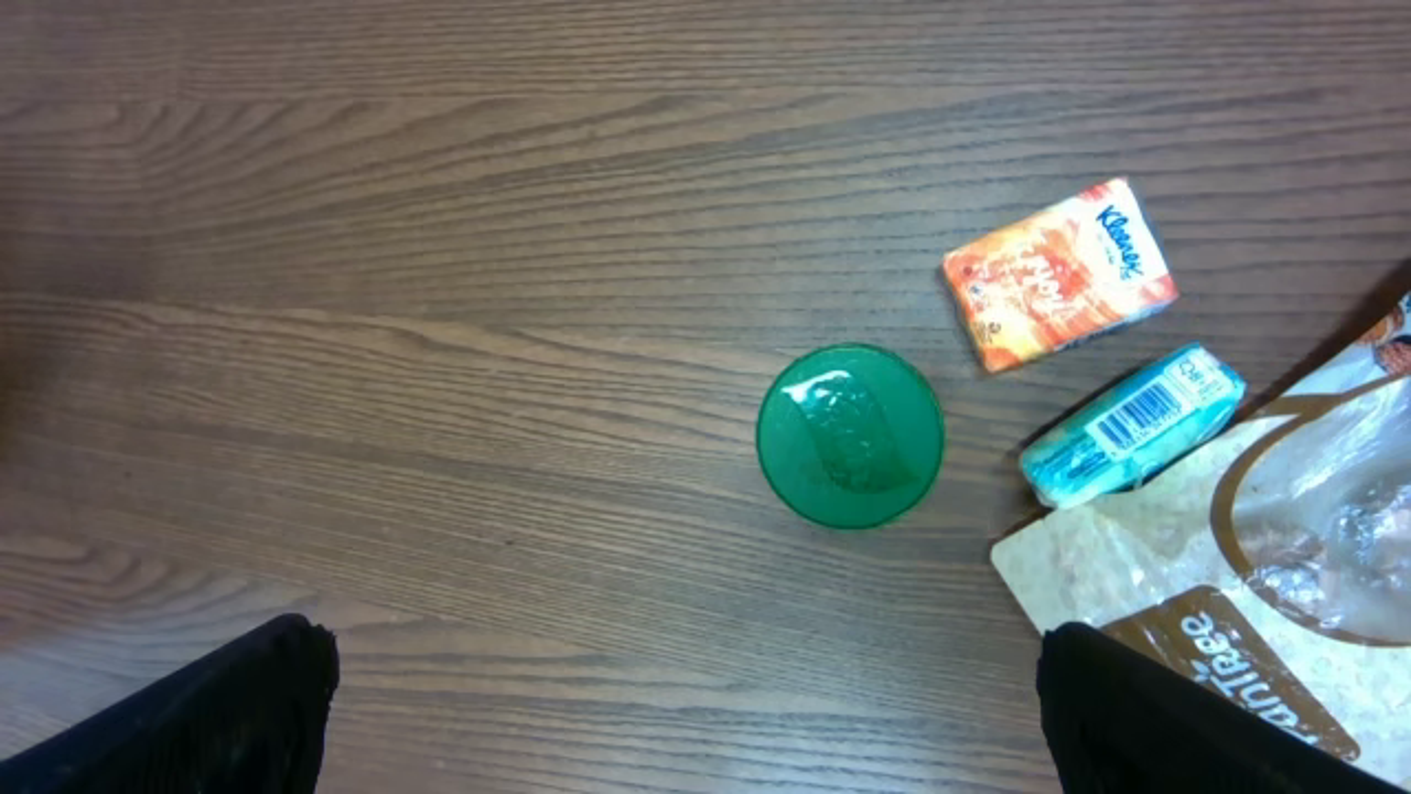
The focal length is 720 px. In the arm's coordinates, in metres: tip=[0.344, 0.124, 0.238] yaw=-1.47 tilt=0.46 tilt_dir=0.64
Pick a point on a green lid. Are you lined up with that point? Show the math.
Green lid: pixel (849, 433)
Where the gripper would land: (814, 477)
Offset right in the picture ≈ 0.012 m
Offset up in the picture ≈ 0.017 m
Picture right, in the arm's axes = (cos(yaw), sin(yaw)) = (cos(-1.47), sin(-1.47)) = (0.101, -0.995)
Picture up, in the arm's axes = (-sin(yaw), cos(yaw)) = (0.995, 0.101)
Move = offset right · picture right + offset up · picture up = 0.012 · (0.101, -0.995) + 0.017 · (0.995, 0.101) = (0.018, -0.010) m
New position = tip + move = (0.344, 0.124) + (0.018, -0.010) = (0.362, 0.114) m
Length of the move = √(0.018² + (-0.010)²) = 0.021 m
Lined up (within 0.02 m)? 0.021 ≥ 0.02, so no
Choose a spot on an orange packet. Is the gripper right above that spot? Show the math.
Orange packet: pixel (1061, 276)
Where the gripper would land: (814, 477)
Offset right in the picture ≈ 0.091 m
Offset up in the picture ≈ 0.075 m
Picture right, in the arm's axes = (cos(yaw), sin(yaw)) = (cos(-1.47), sin(-1.47)) = (0.101, -0.995)
Picture up, in the arm's axes = (-sin(yaw), cos(yaw)) = (0.995, 0.101)
Move = offset right · picture right + offset up · picture up = 0.091 · (0.101, -0.995) + 0.075 · (0.995, 0.101) = (0.084, -0.083) m
New position = tip + move = (0.344, 0.124) + (0.084, -0.083) = (0.428, 0.041) m
Length of the move = √(0.084² + (-0.083)²) = 0.118 m
Lined up (within 0.02 m)? 0.118 ≥ 0.02, so no
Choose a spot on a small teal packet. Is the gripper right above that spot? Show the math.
Small teal packet: pixel (1158, 415)
Where the gripper would land: (814, 477)
Offset right in the picture ≈ 0.118 m
Offset up in the picture ≈ 0.023 m
Picture right, in the arm's axes = (cos(yaw), sin(yaw)) = (cos(-1.47), sin(-1.47)) = (0.101, -0.995)
Picture up, in the arm's axes = (-sin(yaw), cos(yaw)) = (0.995, 0.101)
Move = offset right · picture right + offset up · picture up = 0.118 · (0.101, -0.995) + 0.023 · (0.995, 0.101) = (0.035, -0.115) m
New position = tip + move = (0.344, 0.124) + (0.035, -0.115) = (0.379, 0.009) m
Length of the move = √(0.035² + (-0.115)²) = 0.120 m
Lined up (within 0.02 m)? 0.120 ≥ 0.02, so no
